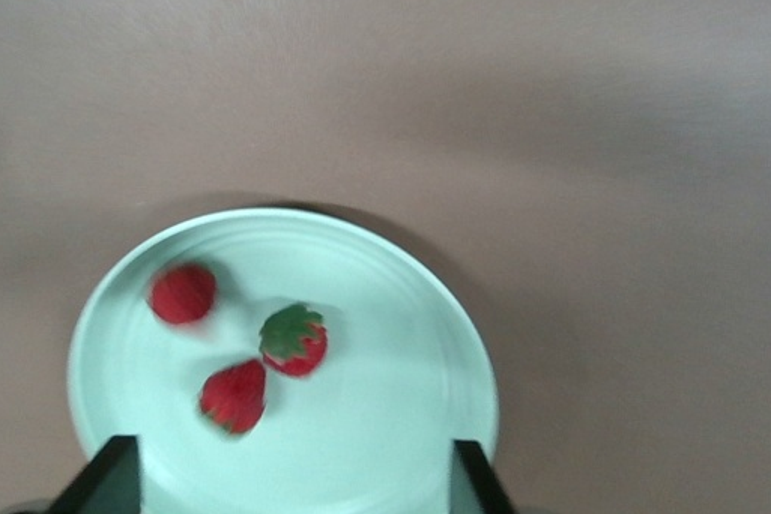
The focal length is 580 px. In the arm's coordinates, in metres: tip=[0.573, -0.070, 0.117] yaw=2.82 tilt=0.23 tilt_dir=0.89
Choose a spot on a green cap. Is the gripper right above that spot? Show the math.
Green cap: at (295, 340)
Going straight down, the gripper lands at: (330, 318)
Offset right in the image ≈ -0.014 m
Offset up in the image ≈ -0.003 m
Image right, in the arm's axes = (cos(yaw), sin(yaw)) = (cos(2.82), sin(2.82)) = (-0.949, 0.316)
Image up, in the arm's axes = (-sin(yaw), cos(yaw)) = (-0.316, -0.949)
Move = offset right × image right + offset up × image up = -0.014 × (-0.949, 0.316) + (-0.003) × (-0.316, -0.949) = (0.014, -0.002) m
Goal = tip + move = (0.573, -0.070) + (0.014, -0.002) = (0.587, -0.072) m
Length of the move = √(0.014² + (-0.002)²) = 0.014 m
Lined up (within 0.02 m)? 0.014 < 0.02, so yes
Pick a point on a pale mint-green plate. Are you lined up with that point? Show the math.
Pale mint-green plate: at (396, 284)
Going straight down, the gripper lands at: (330, 318)
Offset right in the image ≈ 0.030 m
Offset up in the image ≈ 0.017 m
Image right, in the arm's axes = (cos(yaw), sin(yaw)) = (cos(2.82), sin(2.82)) = (-0.949, 0.316)
Image up, in the arm's axes = (-sin(yaw), cos(yaw)) = (-0.316, -0.949)
Move = offset right × image right + offset up × image up = 0.030 × (-0.949, 0.316) + 0.017 × (-0.316, -0.949) = (-0.034, -0.007) m
Goal = tip + move = (0.573, -0.070) + (-0.034, -0.007) = (0.539, -0.077) m
Length of the move = √((-0.034)² + (-0.007)²) = 0.035 m
Lined up (within 0.02 m)? 0.035 ≥ 0.02, so no
